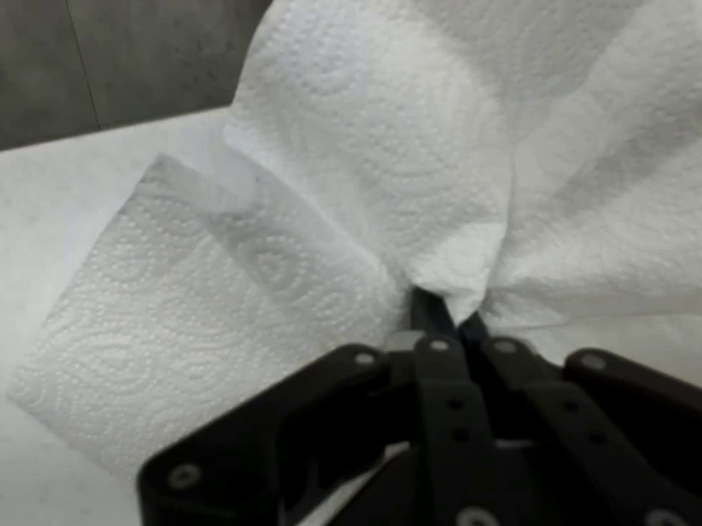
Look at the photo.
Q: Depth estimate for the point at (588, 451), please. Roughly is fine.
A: Around 9 centimetres.
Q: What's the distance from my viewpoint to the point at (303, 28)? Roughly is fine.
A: Around 13 centimetres.
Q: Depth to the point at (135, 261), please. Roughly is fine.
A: Around 16 centimetres.
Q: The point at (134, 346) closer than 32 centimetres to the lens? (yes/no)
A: Yes.
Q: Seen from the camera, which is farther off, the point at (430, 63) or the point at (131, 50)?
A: The point at (131, 50).
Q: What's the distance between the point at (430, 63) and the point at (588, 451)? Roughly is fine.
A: Around 10 centimetres.
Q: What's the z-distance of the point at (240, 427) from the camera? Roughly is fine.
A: Around 10 centimetres.
